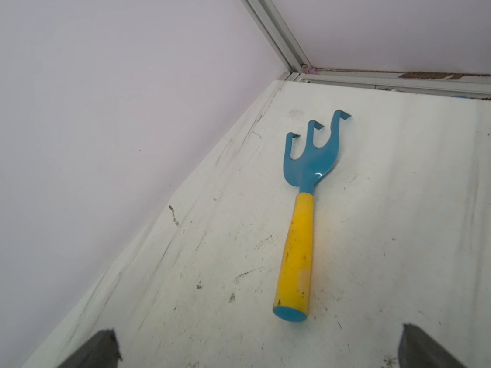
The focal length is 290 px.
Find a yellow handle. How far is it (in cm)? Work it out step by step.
Position in the image: (295, 272)
Edge pixels: (289, 321), (303, 192)
Apparent size = sqrt((303 - 289)^2 + (321 - 192)^2) = 130 px
Physical size: about 10.1 cm
Depth = focal length * physical size / apparent size = 290 * 10.1 / 130 = 22.5 cm
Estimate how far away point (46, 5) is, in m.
0.40
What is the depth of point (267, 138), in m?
0.42
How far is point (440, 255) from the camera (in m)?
0.19
